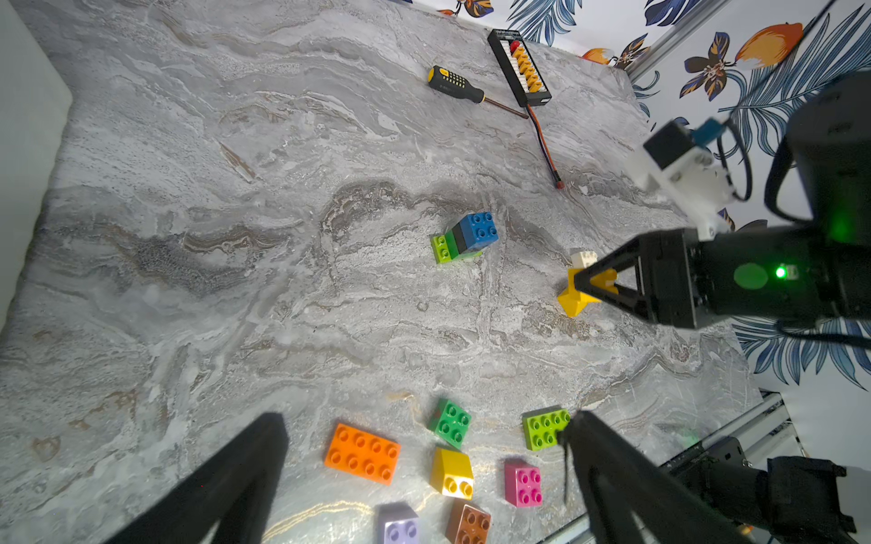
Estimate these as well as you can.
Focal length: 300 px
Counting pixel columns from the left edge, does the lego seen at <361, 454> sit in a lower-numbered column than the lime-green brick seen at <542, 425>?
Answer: yes
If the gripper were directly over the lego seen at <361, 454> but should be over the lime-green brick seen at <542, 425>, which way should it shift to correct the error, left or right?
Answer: right
